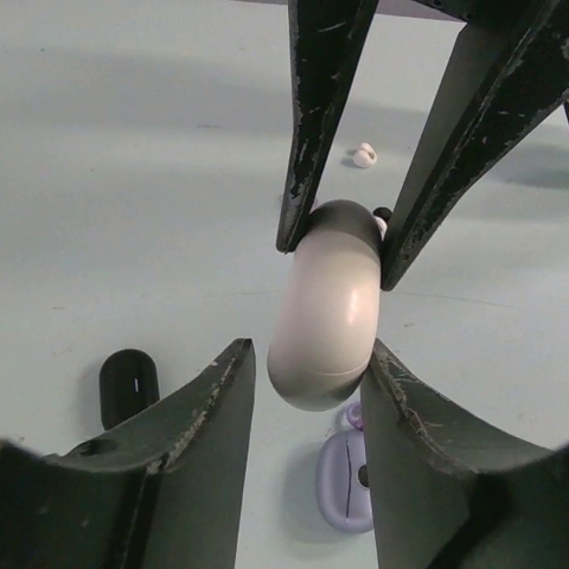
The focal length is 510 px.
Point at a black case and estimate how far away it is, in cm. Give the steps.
Location: (127, 385)
Edges: (99, 390), (157, 385)
Span in pixels = sqrt((157 - 99)^2 + (390 - 385)^2) = 58 px
True span: about 3.9 cm
Depth = focal length * true span / span in pixels = 510 * 3.9 / 58 = 34.3 cm
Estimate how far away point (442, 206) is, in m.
0.119
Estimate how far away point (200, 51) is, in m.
0.595
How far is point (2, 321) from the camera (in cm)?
39.7
